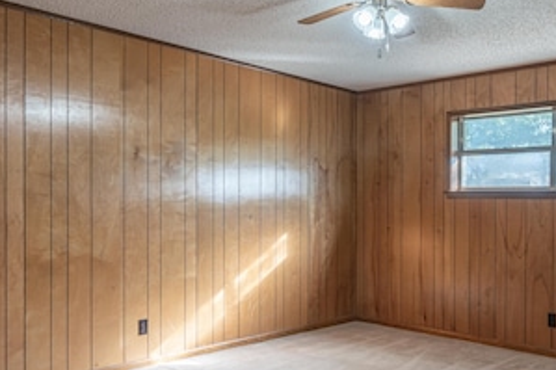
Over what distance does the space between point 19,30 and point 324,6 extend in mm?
1936

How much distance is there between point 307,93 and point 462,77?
1.52 metres

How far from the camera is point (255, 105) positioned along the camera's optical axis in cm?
509

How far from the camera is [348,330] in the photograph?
539cm

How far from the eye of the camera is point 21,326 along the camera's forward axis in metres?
3.76

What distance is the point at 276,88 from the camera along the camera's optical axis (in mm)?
5263

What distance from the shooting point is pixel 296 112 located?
542cm

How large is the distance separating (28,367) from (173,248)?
1254 mm

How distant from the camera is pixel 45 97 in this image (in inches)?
155

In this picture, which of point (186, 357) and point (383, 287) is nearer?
point (186, 357)

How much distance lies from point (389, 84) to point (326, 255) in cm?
186

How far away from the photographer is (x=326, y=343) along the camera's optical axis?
4.87 metres

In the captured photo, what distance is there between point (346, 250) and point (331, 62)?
206 centimetres

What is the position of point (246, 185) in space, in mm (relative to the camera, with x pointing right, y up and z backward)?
(-245, -8, -5008)

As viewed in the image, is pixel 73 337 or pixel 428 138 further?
pixel 428 138

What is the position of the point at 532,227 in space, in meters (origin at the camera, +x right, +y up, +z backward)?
(2.16, -0.36, -4.35)

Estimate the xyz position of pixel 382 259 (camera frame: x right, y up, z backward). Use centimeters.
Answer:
(111, -78, -560)

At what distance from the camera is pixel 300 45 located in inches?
170

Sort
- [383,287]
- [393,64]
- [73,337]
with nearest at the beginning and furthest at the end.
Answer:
[73,337] < [393,64] < [383,287]

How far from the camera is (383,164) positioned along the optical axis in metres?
5.63

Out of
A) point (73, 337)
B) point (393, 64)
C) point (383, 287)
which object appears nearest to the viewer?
point (73, 337)

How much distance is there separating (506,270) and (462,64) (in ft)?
6.01

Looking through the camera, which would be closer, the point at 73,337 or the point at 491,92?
the point at 73,337
